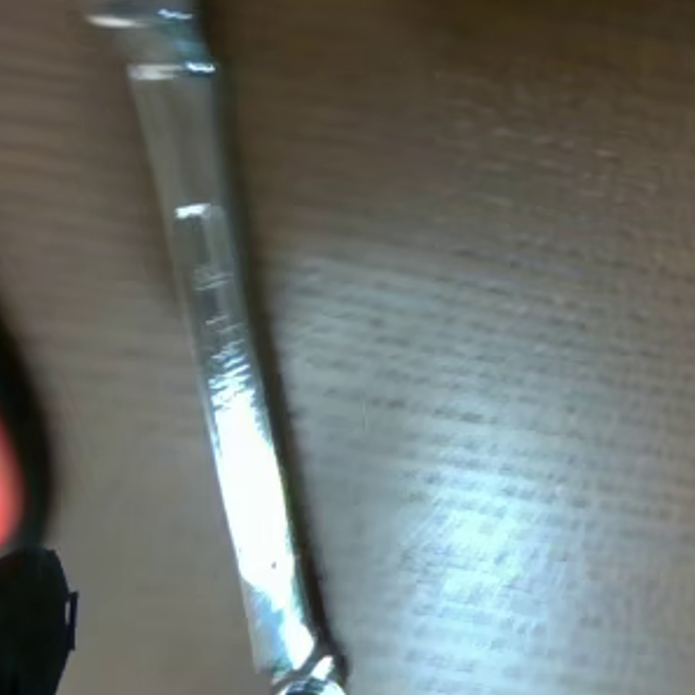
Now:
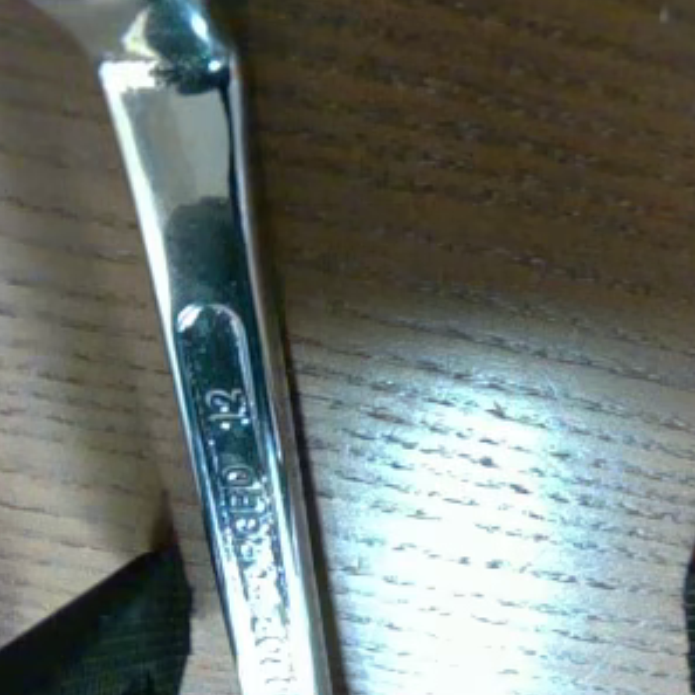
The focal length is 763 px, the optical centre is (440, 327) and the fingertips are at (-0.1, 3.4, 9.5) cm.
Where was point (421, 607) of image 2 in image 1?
[347, 439]
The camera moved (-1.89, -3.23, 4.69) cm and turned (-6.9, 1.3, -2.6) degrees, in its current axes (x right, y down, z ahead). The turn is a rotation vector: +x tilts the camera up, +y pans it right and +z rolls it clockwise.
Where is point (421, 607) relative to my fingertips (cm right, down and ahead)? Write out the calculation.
Match in image 1: (347, 439)
Lens distortion: small
With the camera's turn undone = (347, 439) rotated by (6.9, -1.3, 2.6) degrees = (328, 342)
Disparity in y = 342 - 607 = -265 px
Pixels from centre = 342 - 327 = 15 px
Depth = (focal length · move down - pixels from centre · move ahead) / disparity = (763 · (-3.23) - 15 · 4.69) / (-265) = (-2464.49 - 70.35) / (-265) = -2534.84 / (-265) = 9.6 cm
Right of the camera = (x - centre x) · depth / focal length = (421 - 440) · 9.6 / 763 = -0.2 cm
Down from the camera = (y - centre y) · depth / focal length = (607 - 327) · 9.6 / 763 = 3.5 cm
Offset = (right, down, depth) - fingertips = (-0.2, 3.5, 9.6) - (-0.1, 3.4, 9.5) = (-0.1, 0.1, 0.1) cm
Between the fingers? yes
